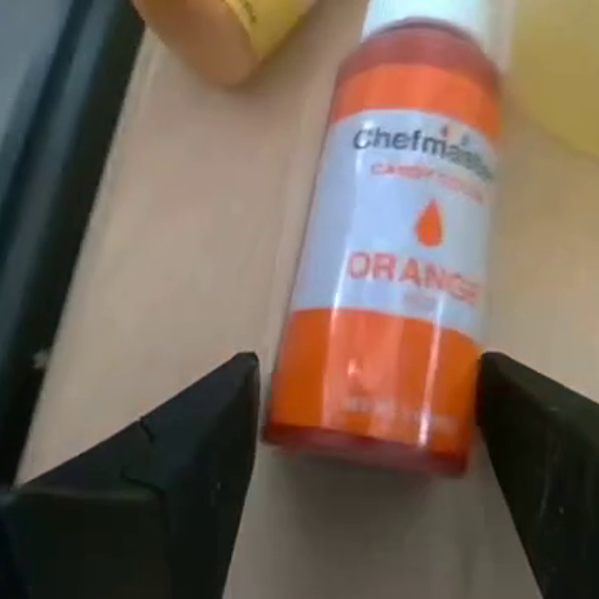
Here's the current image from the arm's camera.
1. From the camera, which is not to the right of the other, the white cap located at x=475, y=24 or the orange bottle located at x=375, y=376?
the orange bottle
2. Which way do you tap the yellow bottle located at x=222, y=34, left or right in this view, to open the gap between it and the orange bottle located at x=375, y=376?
left
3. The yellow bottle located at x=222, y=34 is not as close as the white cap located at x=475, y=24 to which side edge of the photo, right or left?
right
